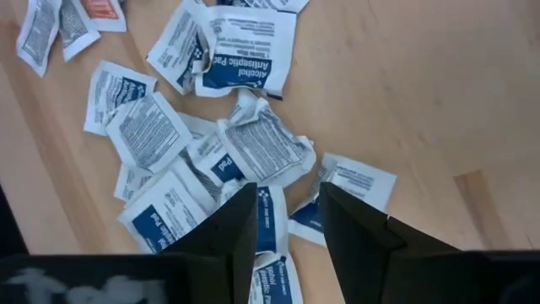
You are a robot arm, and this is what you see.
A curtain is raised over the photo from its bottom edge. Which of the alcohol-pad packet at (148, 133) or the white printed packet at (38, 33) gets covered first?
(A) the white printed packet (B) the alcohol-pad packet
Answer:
B
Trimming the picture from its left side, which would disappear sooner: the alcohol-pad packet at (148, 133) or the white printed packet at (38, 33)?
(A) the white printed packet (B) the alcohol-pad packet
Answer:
A
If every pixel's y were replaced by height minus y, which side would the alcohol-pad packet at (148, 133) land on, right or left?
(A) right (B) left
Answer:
B
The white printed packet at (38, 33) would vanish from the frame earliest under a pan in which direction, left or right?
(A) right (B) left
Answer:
A
